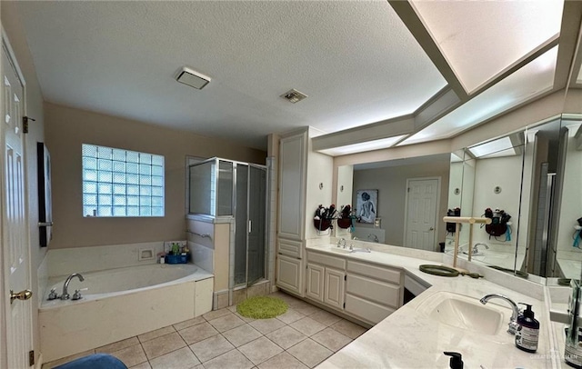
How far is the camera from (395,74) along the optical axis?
67.2 inches

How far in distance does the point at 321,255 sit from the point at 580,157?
96.3 inches

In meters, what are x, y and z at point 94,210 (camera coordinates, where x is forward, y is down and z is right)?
(2.88, 0.33, -2.54)

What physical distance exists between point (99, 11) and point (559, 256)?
2666 mm

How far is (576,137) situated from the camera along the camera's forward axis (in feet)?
3.10

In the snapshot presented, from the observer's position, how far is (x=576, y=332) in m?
0.77

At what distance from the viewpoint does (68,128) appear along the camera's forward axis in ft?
8.79

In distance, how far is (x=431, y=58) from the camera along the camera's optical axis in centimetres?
124

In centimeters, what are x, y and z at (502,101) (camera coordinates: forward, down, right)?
(161, -60, 153)

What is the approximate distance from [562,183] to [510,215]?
0.82 meters

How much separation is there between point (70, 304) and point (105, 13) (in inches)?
95.3

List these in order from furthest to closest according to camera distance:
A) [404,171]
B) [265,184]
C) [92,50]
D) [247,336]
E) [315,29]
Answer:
[265,184], [404,171], [247,336], [92,50], [315,29]

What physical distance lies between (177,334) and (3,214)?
2.03m

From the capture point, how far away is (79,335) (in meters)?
2.05

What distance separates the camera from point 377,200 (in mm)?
3061

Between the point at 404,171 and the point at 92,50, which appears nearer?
the point at 92,50

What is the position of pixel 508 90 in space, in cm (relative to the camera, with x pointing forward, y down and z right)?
(146, -62, 143)

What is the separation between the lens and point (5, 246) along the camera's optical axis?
3.16 feet

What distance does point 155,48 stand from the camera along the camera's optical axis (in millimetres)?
1518

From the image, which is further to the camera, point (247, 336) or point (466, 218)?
point (247, 336)

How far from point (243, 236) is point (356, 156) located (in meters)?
2.06

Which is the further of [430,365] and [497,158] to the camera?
[497,158]

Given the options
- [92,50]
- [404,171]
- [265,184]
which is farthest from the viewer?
[265,184]
